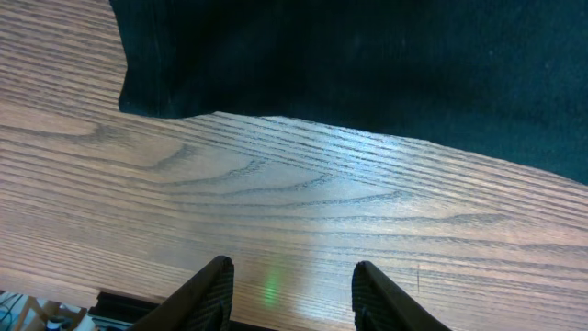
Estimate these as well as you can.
Operator: From the end effector's own viewpoint, up or down to point at the black fabric at x=457, y=74?
Robot: Up.
Operator: side-to-side offset of the black fabric at x=457, y=74 from fingertips
Robot: 5.0 cm right.
Operator: How far must the end effector move forward until its tips are level with the black fabric at x=457, y=74?
Robot: 2.2 cm.
